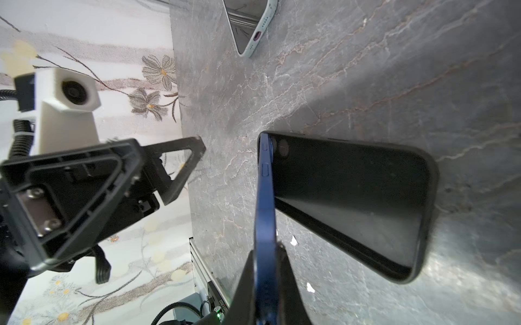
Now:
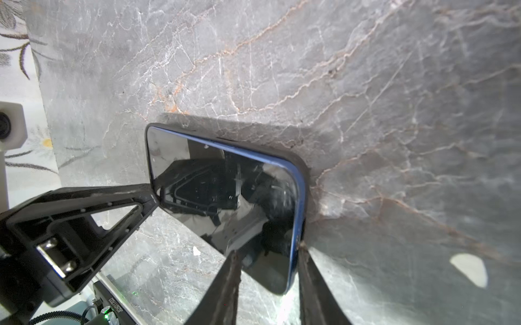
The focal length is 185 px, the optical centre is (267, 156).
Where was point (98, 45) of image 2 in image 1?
[228, 100]
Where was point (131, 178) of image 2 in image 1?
[247, 205]
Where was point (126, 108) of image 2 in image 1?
[247, 148]
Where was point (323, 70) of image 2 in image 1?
[508, 132]
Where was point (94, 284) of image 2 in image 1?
[208, 283]
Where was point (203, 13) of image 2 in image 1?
[331, 74]
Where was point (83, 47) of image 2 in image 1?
[216, 102]
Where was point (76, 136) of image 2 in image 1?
[204, 164]
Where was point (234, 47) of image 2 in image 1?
[368, 104]
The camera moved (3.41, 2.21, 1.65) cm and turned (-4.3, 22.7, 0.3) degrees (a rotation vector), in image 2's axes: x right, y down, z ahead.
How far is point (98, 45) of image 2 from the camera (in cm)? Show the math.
Match in image 1: (228, 100)
Lens distortion: small, but non-square pixels can throw off triangulation
Depth by eye ~ 21.1 cm
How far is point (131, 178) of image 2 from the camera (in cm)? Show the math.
Match in image 1: (247, 205)
Lens distortion: small
With the camera's turn undone = (247, 205) rotated by (4.3, -22.7, -0.3) degrees = (166, 196)
Shift in x = 166 - 131 = 35 px
Pixels from centre = 166 - 267 = -101 px
Depth = (focal length * move right - pixels from centre * move ahead) / shift = (185 * 3.41 - (-101) * 1.65) / 35 = (630.85 - (-166.65)) / 35 = 797.5 / 35 = 22.8 cm
